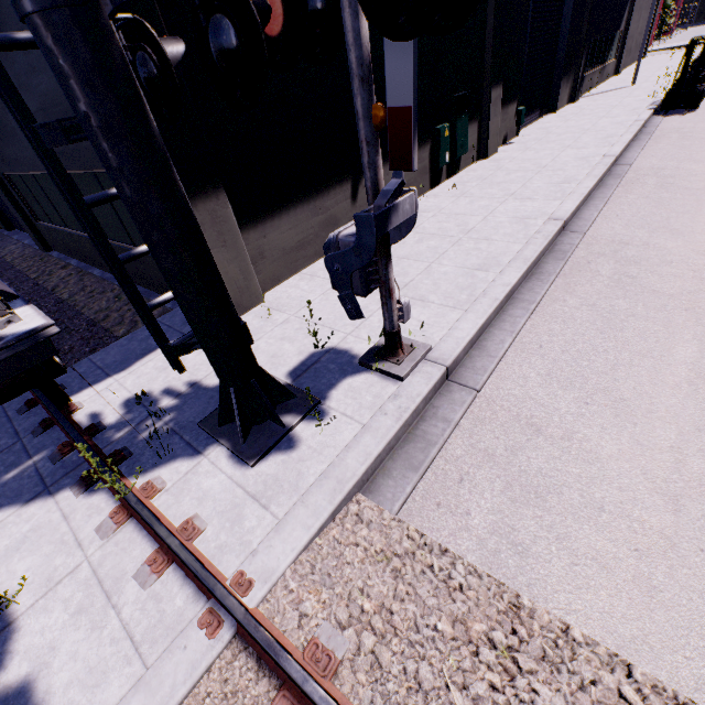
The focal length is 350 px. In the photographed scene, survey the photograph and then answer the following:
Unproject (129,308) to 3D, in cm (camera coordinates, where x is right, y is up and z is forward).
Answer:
(-482, 94, 761)

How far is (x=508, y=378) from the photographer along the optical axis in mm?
4363

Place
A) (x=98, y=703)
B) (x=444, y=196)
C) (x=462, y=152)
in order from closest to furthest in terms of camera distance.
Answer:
1. (x=98, y=703)
2. (x=444, y=196)
3. (x=462, y=152)

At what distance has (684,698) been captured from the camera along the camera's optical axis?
2.07 metres

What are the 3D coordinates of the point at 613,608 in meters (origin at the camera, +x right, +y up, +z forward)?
(1.84, -1.81, 2.49)

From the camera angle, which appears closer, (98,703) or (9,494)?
(98,703)

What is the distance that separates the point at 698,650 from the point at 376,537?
218cm

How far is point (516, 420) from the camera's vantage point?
3861mm

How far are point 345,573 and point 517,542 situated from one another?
56.6 inches

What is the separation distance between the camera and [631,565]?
2664mm

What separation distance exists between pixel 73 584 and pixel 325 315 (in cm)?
423

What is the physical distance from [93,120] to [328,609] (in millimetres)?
3658

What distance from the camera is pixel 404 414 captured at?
12.5ft

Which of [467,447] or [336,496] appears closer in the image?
[336,496]

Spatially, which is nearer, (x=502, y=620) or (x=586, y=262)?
(x=502, y=620)

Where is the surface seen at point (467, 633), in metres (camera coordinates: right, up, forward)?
(0.78, -1.91, 2.39)

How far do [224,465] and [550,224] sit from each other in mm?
7263

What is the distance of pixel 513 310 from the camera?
5.34 meters

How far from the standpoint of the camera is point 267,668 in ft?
7.78

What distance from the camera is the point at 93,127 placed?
7.38ft

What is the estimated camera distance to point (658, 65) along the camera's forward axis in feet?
81.3

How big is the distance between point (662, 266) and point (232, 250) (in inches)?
275

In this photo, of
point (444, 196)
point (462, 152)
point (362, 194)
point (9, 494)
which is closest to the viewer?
point (9, 494)
